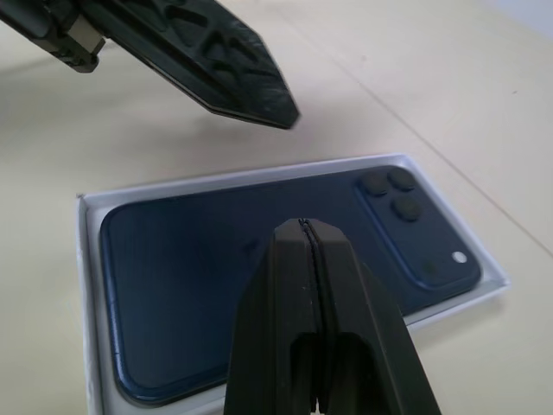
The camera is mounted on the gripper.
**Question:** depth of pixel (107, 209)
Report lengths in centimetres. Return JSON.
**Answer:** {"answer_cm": 14.7}

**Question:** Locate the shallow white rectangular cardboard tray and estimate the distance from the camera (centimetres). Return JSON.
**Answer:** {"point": [87, 303], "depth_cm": 11.9}

